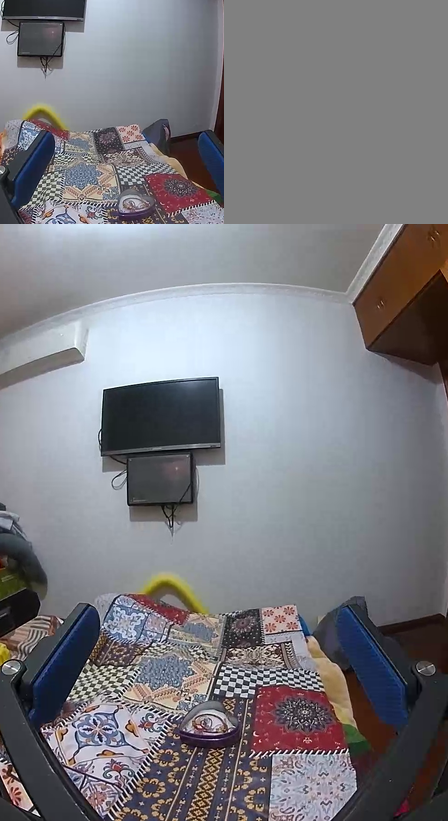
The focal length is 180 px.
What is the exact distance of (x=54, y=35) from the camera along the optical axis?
1.357 meters

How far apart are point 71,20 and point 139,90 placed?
928 millimetres

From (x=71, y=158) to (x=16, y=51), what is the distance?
3.759 ft

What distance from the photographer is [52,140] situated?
4.61 inches

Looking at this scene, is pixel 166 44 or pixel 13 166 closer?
pixel 13 166

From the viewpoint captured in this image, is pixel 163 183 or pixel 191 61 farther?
pixel 191 61

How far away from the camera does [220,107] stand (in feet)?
6.709

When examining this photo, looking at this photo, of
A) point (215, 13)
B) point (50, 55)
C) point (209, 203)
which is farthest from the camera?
point (215, 13)

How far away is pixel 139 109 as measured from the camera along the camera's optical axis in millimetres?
1851

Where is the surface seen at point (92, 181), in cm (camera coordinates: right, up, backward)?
(-6.4, -22.0, -54.6)

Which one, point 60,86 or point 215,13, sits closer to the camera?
point 60,86

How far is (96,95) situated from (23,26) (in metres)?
0.898

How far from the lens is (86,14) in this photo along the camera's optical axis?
1.439 m

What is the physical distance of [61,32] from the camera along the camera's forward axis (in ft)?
4.481

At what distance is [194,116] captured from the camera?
2124 mm

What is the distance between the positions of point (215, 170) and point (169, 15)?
1952 mm

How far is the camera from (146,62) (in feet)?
5.675

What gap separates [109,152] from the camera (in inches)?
36.09

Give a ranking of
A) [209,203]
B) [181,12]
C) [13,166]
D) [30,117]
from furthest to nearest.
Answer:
1. [181,12]
2. [30,117]
3. [209,203]
4. [13,166]

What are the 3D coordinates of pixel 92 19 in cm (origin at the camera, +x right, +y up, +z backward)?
(-18.5, 81.7, -146.6)

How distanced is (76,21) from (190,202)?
149.4 cm

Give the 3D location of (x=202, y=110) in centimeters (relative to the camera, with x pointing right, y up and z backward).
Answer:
(115.5, -0.8, -214.1)

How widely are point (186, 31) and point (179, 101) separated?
81.6 centimetres
